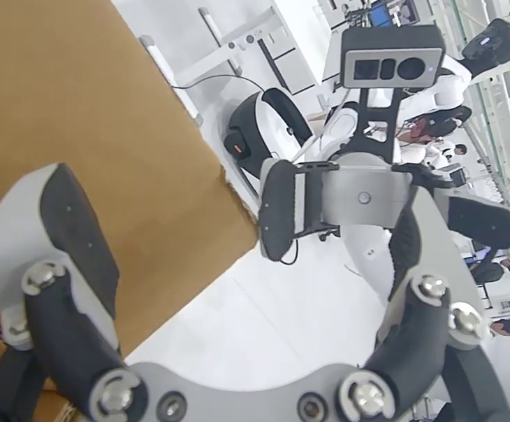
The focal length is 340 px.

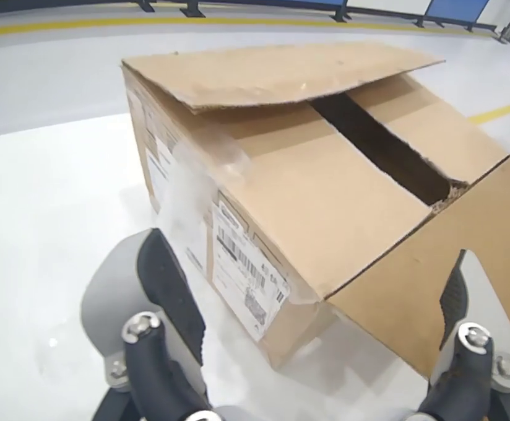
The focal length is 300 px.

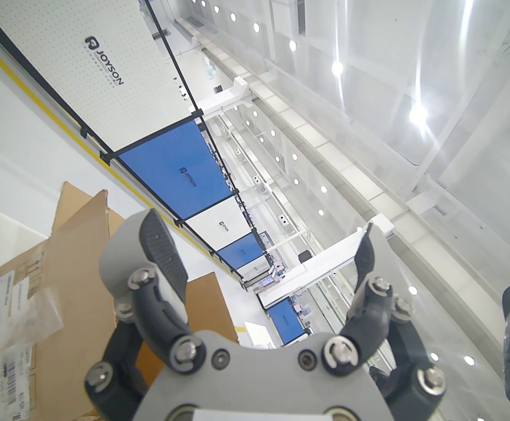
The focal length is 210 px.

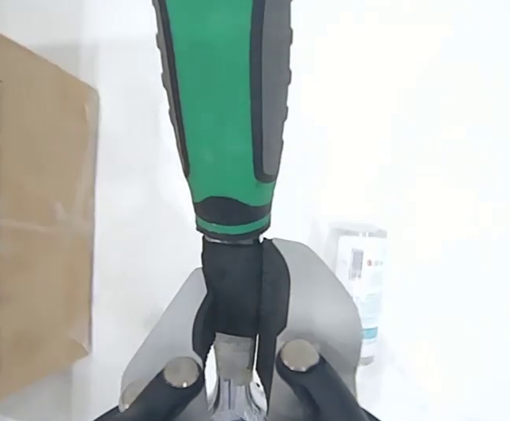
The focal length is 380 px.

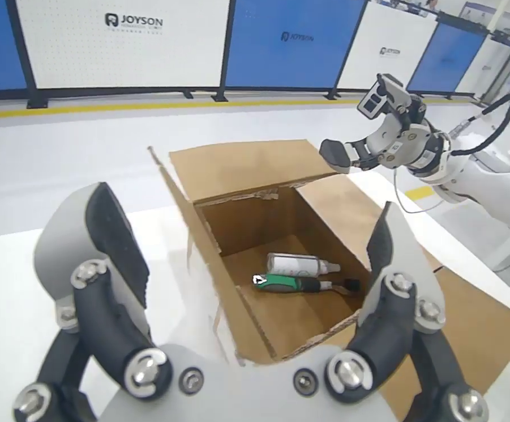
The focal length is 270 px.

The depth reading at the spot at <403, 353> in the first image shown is 7.2 centimeters.
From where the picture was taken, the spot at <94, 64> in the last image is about 195.0 centimeters away.
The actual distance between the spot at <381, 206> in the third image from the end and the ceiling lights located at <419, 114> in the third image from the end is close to 224.1 centimeters.
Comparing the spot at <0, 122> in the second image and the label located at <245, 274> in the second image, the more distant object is the spot at <0, 122> in the second image.
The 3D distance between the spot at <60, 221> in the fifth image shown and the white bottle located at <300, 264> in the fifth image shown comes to 45.4 centimeters.
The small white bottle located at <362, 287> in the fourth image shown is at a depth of 25.2 centimeters.
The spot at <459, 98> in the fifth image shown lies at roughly 479.9 centimeters from the camera.
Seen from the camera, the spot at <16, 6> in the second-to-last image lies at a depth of 35.9 centimeters.
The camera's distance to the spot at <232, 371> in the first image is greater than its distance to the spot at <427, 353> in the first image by 139.9 centimeters.
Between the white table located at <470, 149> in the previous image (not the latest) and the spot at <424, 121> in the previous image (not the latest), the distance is 3.8 centimeters.
